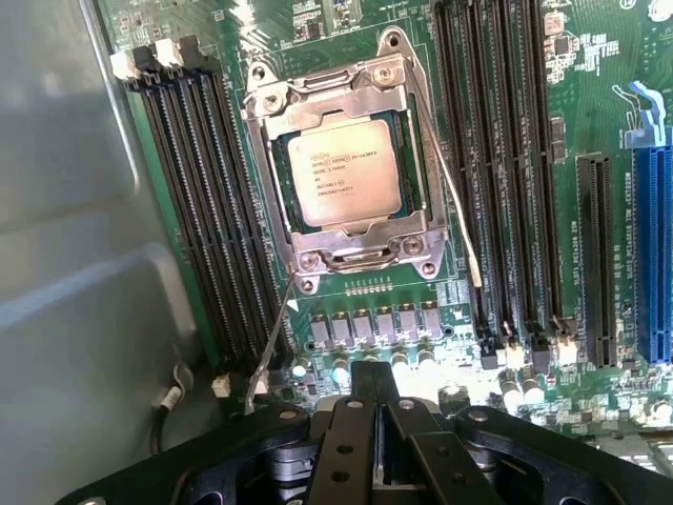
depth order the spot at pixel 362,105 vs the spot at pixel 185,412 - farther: the spot at pixel 185,412
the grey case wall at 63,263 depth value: 143 mm
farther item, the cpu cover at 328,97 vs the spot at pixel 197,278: the spot at pixel 197,278
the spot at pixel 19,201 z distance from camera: 129 mm
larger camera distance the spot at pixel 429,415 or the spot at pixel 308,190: the spot at pixel 308,190
